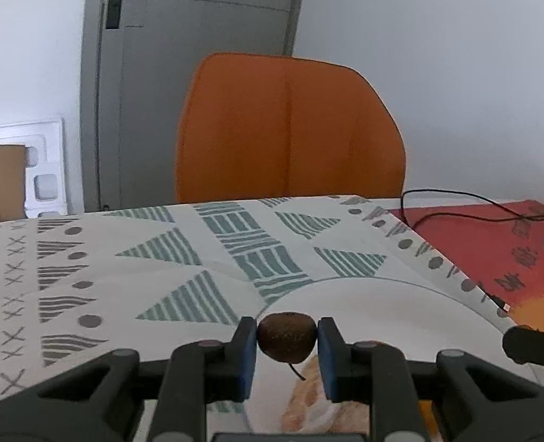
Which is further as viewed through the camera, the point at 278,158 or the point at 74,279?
the point at 278,158

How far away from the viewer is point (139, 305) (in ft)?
0.942

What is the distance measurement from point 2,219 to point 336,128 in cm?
133.9

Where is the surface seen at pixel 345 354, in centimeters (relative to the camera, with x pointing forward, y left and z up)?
(10.7, -2.1, -3.8)

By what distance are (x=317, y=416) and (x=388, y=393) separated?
0.135 metres

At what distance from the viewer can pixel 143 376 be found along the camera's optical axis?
0.090m

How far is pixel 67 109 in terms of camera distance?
134.5 cm

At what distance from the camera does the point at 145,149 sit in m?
1.556

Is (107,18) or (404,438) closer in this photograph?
(404,438)

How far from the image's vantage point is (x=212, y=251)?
36.7 cm

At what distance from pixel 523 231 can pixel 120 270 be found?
0.581 metres

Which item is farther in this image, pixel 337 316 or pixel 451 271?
pixel 451 271

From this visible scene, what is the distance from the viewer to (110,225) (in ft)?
1.266

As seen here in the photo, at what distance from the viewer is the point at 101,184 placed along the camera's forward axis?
1542 mm

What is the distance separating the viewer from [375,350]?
100mm

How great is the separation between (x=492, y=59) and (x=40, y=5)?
147.1 cm

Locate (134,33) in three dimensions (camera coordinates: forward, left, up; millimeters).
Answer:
(1320, 526, 711)
